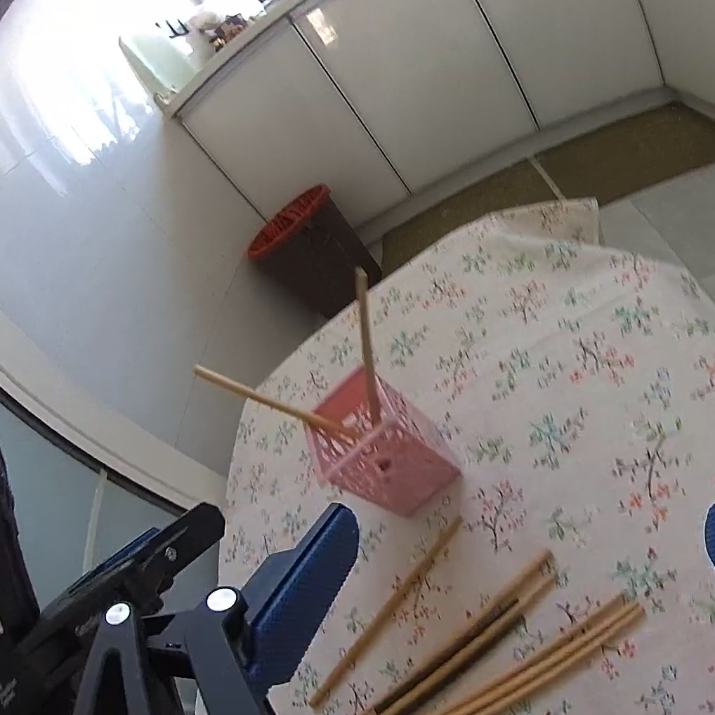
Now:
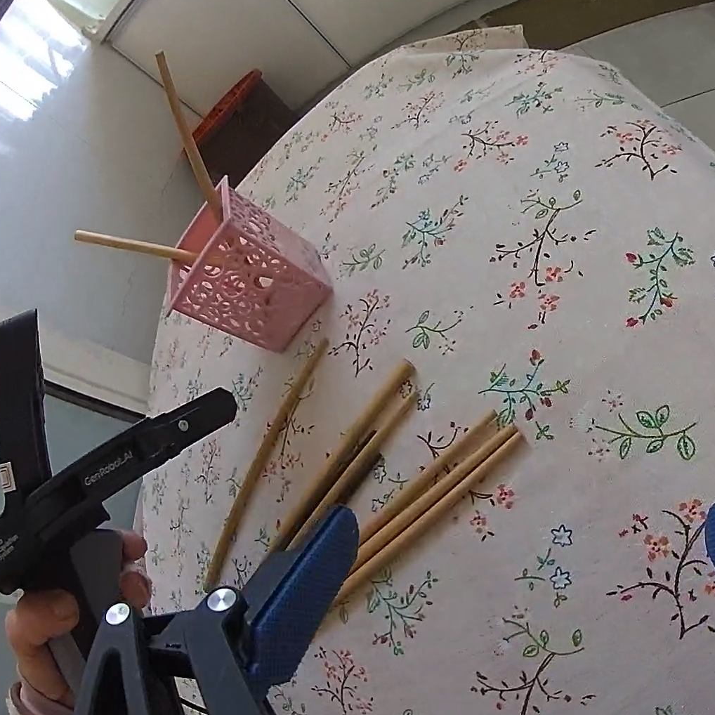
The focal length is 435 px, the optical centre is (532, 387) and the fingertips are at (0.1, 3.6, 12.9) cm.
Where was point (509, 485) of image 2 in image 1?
[631, 641]
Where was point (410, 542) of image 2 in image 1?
[549, 681]
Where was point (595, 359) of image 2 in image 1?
[694, 557]
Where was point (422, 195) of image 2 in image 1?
[543, 399]
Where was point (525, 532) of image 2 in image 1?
[643, 671]
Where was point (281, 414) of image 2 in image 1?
[415, 573]
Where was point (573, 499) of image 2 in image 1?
[678, 649]
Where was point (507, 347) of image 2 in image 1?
[629, 544]
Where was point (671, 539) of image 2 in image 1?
out of view
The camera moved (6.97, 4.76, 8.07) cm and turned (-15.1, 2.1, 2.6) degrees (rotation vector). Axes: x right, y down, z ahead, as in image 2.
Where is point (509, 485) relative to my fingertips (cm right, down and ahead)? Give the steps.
Same point in image 1: (631, 641)
Lens distortion: too large to triangulate
Estimated depth ≈ 19.1 cm
Right of the camera = (x − centre x) × depth / focal length = (509 − 532) × 19.1 / 435 = -1.0 cm
Down from the camera = (y − centre y) × depth / focal length = (485 − 387) × 19.1 / 435 = 4.3 cm
Offset = (right, down, depth) − fingertips = (-1.0, 4.3, 19.1) − (0.1, 3.6, 12.9) = (-1.1, 0.7, 6.2) cm
Between the fingers? no
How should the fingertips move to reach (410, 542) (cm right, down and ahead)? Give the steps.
Same point in image 1: (549, 681)
Lens distortion: too large to triangulate
Estimated depth ≈ 20.0 cm
Right of the camera ≈ -6.1 cm
Down from the camera ≈ 7.7 cm
Offset = (right, down, depth) − fingertips = (-6.1, 7.7, 20.0) − (0.1, 3.6, 12.9) = (-6.2, 4.1, 7.1) cm
Between the fingers? no
